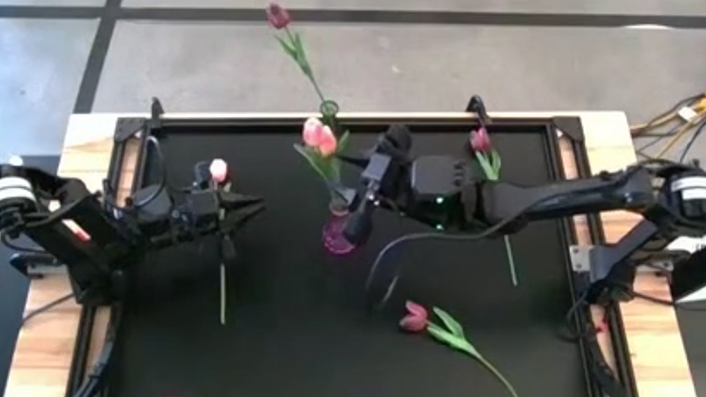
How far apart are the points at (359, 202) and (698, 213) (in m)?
0.43
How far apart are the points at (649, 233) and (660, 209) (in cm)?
11.9
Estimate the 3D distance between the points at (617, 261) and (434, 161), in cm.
38.2
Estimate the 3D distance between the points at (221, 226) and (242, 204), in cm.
6.1
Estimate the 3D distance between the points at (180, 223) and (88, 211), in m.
0.19
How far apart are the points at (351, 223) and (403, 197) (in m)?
0.08
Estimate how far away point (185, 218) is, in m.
0.94
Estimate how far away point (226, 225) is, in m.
0.95
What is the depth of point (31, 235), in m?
0.76
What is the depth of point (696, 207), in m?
0.67
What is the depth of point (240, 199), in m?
0.98
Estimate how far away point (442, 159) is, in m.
0.71
